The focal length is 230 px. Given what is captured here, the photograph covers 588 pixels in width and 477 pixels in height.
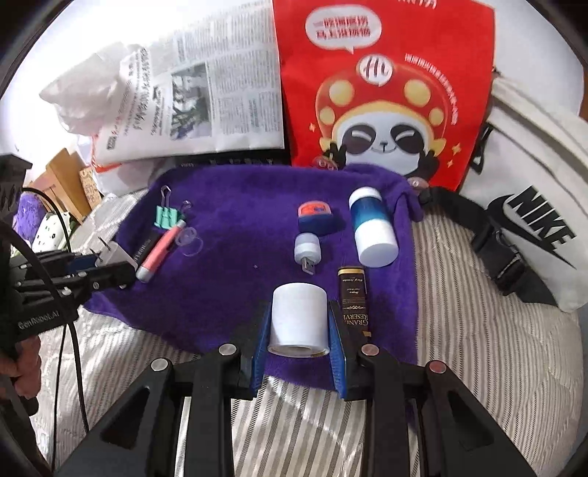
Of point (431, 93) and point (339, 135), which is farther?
point (339, 135)

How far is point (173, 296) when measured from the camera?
0.195 meters

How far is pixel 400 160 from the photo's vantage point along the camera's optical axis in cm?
22.9

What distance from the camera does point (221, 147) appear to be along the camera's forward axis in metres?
0.253

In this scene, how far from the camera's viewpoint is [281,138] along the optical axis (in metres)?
0.243

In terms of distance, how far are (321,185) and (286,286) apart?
171 millimetres

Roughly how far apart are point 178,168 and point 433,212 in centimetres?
35.8

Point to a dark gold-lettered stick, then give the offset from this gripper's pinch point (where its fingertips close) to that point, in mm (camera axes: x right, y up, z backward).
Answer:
(353, 298), offset (42, -2, -42)

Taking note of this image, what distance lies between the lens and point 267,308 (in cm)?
10.4

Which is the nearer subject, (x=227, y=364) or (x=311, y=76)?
(x=227, y=364)

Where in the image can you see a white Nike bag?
(533,205)

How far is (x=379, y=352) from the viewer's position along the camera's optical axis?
0.074 m

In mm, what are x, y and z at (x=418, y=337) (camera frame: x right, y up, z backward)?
(98, -73, -158)

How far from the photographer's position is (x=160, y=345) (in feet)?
0.547

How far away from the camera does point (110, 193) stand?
0.339m

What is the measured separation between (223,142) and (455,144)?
0.914 ft

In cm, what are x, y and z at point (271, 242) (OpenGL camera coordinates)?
(-2.7, 0.6, -22.6)

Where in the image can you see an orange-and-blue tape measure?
(316, 216)

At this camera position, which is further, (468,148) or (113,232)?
(113,232)

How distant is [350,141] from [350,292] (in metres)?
0.166
